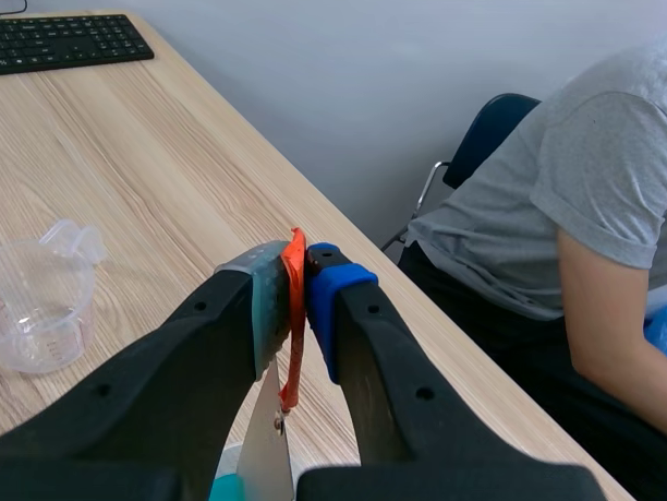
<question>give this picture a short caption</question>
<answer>gripper pinching a strip above a desk</answer>
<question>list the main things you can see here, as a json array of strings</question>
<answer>["black keyboard", "clear plastic cup", "wooden desk", "gripper", "thin orange-red strip", "person in a grey t-shirt", "chair"]</answer>
<question>Which one is more in the foreground, the thin orange-red ribbon at (294, 319) or the point at (179, 227)?</question>
<answer>The thin orange-red ribbon at (294, 319).</answer>
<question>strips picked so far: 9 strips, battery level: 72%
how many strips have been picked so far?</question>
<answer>9 strips have been picked so far.</answer>
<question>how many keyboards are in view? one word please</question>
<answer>one</answer>
